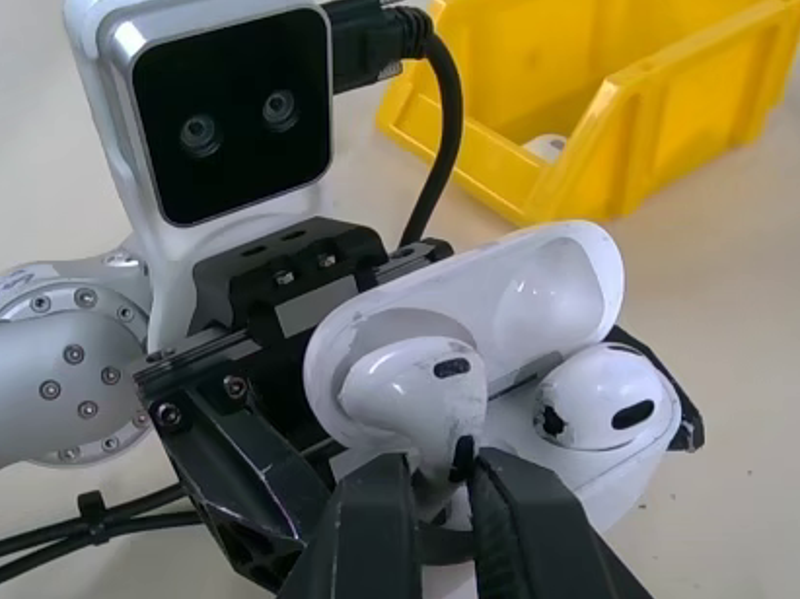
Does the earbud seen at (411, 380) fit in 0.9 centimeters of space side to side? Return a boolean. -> false
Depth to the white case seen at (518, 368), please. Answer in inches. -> 5.0
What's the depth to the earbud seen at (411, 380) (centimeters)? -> 10.9
